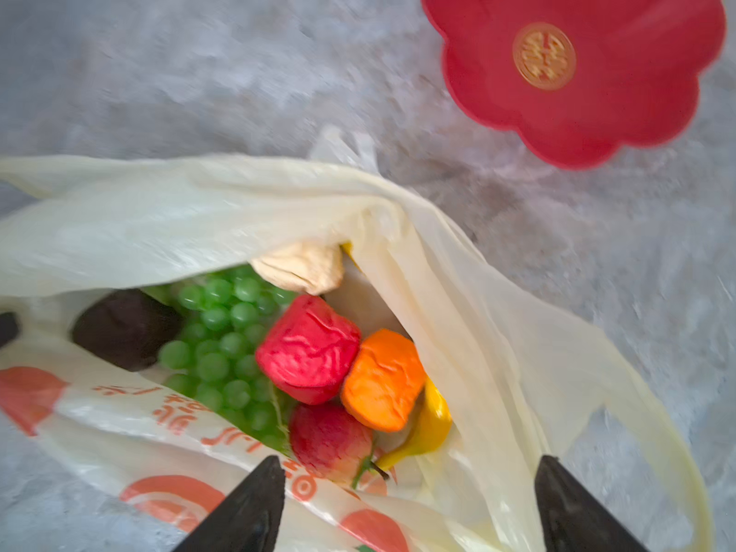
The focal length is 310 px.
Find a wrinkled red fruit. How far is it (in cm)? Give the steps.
Position in the image: (332, 441)
Edge pixels: (292, 414), (362, 466)
Size in the image = √((362 − 292)² + (466 − 414)²) = 87 px
True size ≈ 6.3 cm
Depth = focal length × true size / size in the image = 310 × 6.3 / 87 = 22.4 cm
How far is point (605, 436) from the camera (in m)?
0.281
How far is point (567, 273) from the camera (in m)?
0.290
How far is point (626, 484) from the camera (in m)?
0.280
